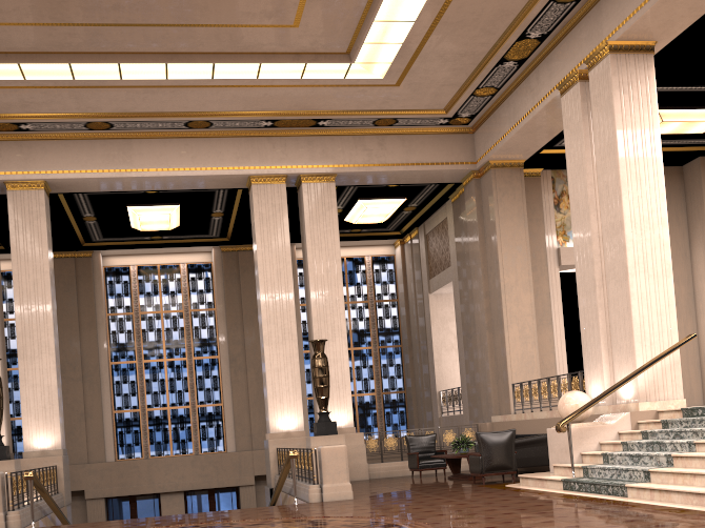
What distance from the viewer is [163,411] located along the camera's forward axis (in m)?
25.3

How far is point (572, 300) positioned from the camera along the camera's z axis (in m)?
28.2

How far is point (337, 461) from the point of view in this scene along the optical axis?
13347mm

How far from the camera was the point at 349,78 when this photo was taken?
17301 millimetres

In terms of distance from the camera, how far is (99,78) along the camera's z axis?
53.8 ft

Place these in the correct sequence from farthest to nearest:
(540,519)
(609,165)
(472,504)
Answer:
(609,165) → (472,504) → (540,519)

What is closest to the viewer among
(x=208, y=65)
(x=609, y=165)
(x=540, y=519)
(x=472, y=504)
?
(x=540, y=519)

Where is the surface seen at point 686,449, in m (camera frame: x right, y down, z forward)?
(3.94, 2.17, 10.71)

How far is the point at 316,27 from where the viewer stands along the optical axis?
15466mm

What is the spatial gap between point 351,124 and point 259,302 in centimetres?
408

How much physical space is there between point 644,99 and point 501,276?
5954mm

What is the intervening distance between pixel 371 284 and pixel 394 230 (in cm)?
177

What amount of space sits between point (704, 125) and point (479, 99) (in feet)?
14.2

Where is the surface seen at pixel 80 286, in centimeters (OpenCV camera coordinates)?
(-726, 62, 2493)

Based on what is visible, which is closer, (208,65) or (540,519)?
(540,519)

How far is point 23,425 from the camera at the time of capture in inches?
694

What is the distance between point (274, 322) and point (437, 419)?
712cm

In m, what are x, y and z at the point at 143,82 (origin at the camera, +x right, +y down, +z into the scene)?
(-3.62, -3.10, 16.74)

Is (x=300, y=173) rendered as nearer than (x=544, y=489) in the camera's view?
No

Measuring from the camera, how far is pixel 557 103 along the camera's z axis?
16.5m

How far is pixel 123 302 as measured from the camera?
84.2 ft

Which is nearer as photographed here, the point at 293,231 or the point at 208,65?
the point at 208,65

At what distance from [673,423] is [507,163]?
8.73 metres
